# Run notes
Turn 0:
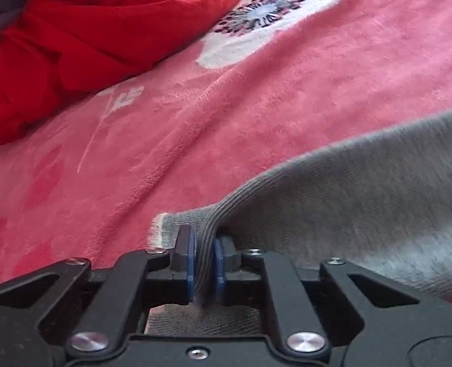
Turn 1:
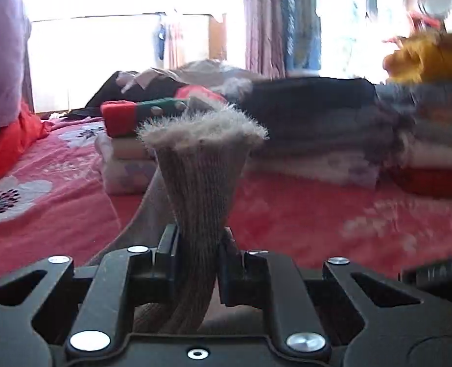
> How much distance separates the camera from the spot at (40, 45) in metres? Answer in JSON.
{"result_m": 2.735}
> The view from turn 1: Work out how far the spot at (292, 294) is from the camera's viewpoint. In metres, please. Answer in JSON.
{"result_m": 0.081}
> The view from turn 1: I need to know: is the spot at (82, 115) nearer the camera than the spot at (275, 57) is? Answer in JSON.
{"result": true}
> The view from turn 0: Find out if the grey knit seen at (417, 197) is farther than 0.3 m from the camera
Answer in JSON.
{"result": false}
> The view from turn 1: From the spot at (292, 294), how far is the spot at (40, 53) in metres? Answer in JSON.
{"result_m": 3.350}
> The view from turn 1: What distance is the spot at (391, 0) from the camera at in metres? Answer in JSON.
{"result_m": 1.616}
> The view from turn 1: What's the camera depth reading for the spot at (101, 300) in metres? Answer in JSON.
{"result_m": 0.074}
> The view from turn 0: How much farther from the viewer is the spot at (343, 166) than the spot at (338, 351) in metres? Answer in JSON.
{"result_m": 0.082}
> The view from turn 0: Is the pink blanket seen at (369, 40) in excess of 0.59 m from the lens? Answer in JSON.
{"result": false}
